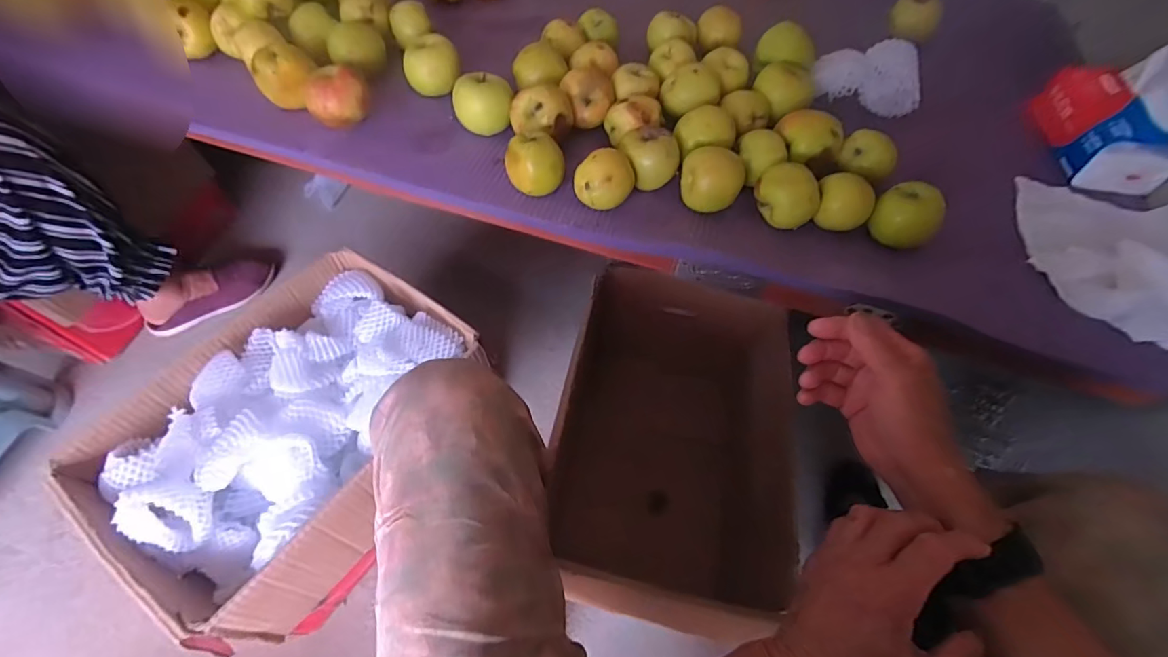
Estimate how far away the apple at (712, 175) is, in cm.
51.6
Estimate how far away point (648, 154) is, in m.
0.502
